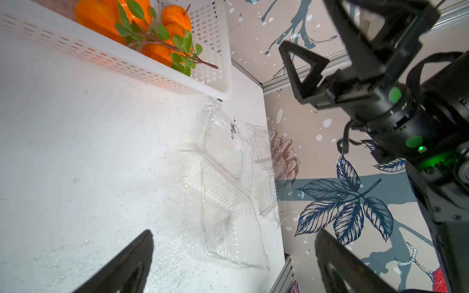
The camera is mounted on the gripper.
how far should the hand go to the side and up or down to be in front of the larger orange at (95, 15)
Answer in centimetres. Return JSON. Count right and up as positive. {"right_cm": -15.5, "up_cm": 12.4}
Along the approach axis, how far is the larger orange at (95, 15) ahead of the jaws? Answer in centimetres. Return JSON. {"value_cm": 16.2}
